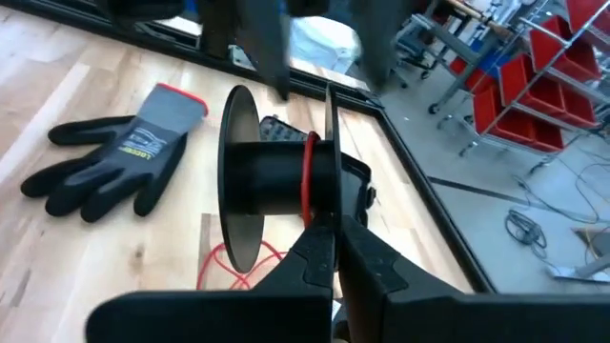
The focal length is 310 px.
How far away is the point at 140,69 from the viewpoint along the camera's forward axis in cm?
46.0

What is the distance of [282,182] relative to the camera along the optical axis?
0.125m

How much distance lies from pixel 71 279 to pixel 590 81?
143.68 inches

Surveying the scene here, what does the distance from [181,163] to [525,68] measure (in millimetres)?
3065

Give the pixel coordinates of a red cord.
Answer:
(307, 177)

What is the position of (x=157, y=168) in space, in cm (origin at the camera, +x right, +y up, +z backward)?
(-15.7, 0.6, -32.5)

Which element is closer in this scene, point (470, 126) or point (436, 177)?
point (436, 177)

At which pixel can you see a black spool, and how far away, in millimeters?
[272,176], 126 millimeters

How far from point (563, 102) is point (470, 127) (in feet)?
2.576

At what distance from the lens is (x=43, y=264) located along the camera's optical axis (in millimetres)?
233

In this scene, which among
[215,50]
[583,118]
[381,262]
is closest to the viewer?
[381,262]

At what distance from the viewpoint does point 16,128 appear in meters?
0.306

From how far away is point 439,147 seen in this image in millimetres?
2783

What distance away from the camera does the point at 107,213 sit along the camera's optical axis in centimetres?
28.1

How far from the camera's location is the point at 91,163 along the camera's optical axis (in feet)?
0.955

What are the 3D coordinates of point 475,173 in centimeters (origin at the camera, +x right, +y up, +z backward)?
(147.2, -0.4, -269.0)

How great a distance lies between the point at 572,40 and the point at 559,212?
1.553 meters

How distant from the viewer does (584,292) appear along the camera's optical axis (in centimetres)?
204.2

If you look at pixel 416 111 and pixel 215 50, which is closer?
pixel 215 50
